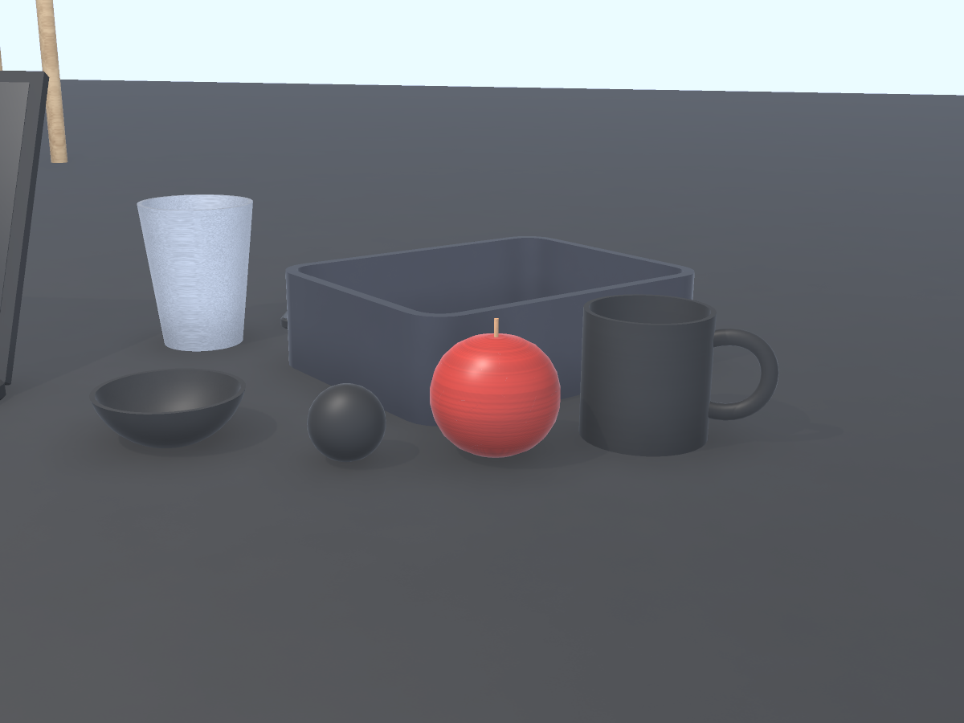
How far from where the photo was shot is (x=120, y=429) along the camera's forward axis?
24.08 inches

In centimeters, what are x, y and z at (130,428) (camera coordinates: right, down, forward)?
(-19.1, 3.6, 60.7)

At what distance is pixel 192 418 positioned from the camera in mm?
607

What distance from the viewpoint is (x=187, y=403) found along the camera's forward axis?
2.210ft

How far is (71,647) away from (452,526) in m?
0.181

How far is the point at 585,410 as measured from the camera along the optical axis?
0.645 meters

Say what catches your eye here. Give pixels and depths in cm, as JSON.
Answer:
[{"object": "ball", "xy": [346, 422], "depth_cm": 58.8}]

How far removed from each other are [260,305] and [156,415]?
1.218 feet

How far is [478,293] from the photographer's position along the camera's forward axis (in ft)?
2.935

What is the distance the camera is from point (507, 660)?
419mm

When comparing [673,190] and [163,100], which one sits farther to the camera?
[163,100]

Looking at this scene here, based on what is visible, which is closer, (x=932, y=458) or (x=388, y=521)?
(x=388, y=521)

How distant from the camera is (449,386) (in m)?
0.595

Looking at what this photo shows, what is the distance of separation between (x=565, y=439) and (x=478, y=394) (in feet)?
0.285

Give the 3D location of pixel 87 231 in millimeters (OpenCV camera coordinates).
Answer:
(-460, -152, 1308)

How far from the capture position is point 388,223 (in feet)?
4.549

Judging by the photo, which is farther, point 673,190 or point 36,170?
point 673,190

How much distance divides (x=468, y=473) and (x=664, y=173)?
1431 mm
